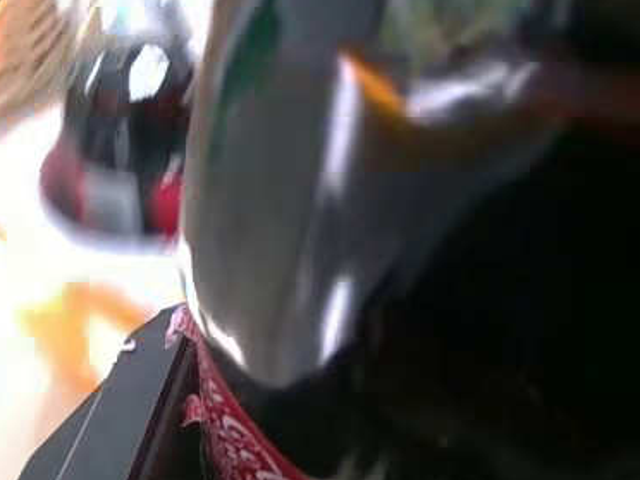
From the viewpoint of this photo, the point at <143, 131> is 20.4 cm away.
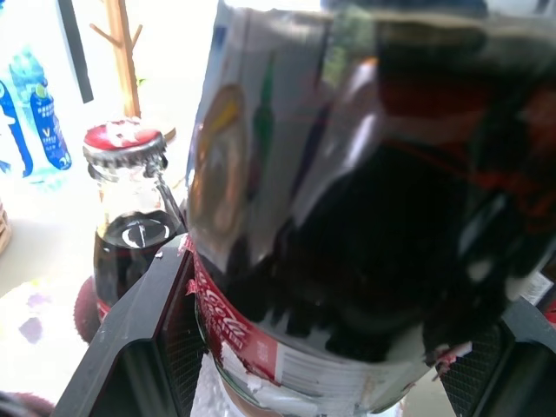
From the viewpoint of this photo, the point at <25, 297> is 16.0 cm away.
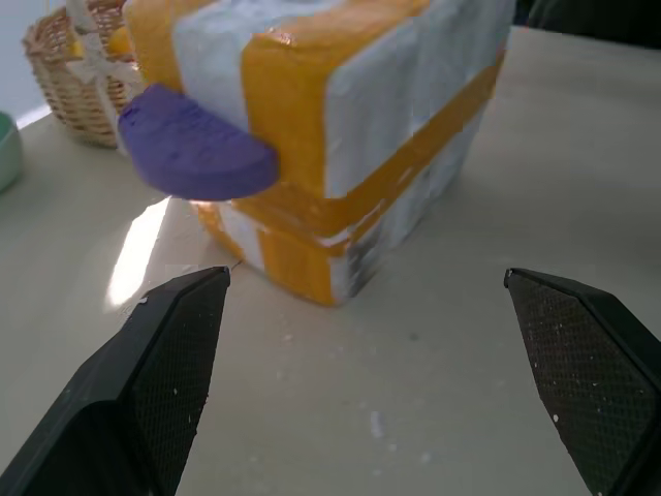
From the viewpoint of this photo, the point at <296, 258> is 27.8 cm away.
